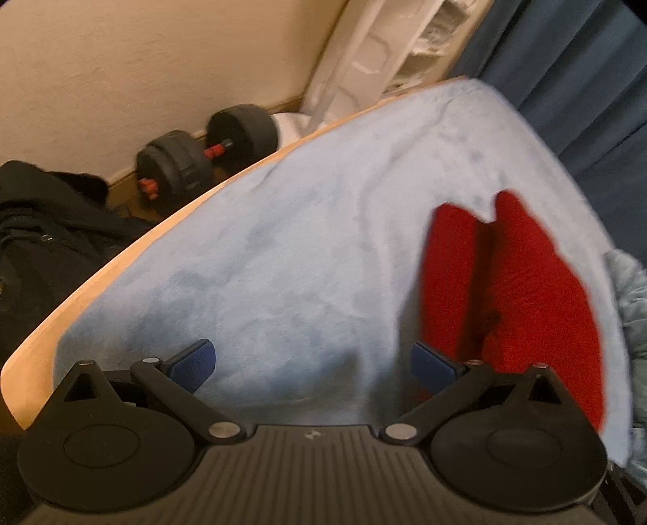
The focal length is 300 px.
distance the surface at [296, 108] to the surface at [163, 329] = 107.1 cm
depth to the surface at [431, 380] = 11.5 cm
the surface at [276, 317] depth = 18.6 cm
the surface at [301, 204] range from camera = 24.1 cm
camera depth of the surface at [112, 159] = 53.4 cm
